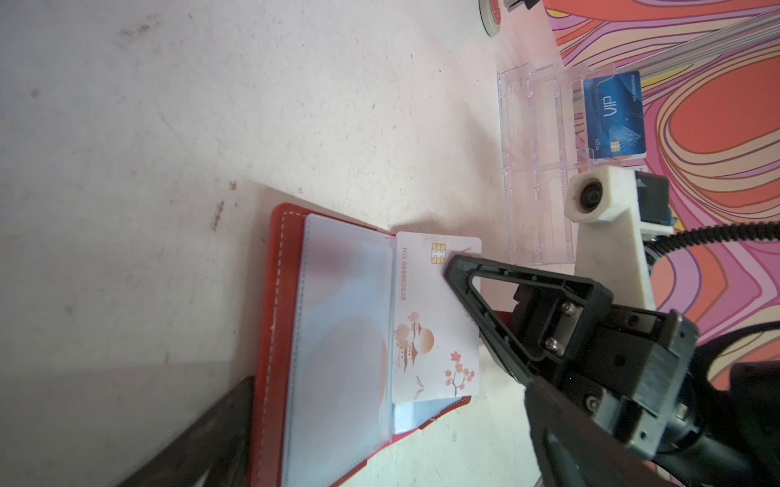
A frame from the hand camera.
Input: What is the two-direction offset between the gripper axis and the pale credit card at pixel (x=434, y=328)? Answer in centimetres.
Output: Aligning the claw with the pale credit card at pixel (x=434, y=328) in the tool frame takes 2.5cm to the right and 2.2cm down.
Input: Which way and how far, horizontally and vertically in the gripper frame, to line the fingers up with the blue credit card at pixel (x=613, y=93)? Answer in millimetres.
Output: The sideways and vertical offset from the gripper's axis to the blue credit card at pixel (x=613, y=93) is 245mm to the right and 88mm up.
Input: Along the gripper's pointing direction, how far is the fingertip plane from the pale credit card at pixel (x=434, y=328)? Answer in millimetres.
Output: Estimated 54mm.
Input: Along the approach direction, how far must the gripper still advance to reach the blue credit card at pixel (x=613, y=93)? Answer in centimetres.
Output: Close to 26.6cm.
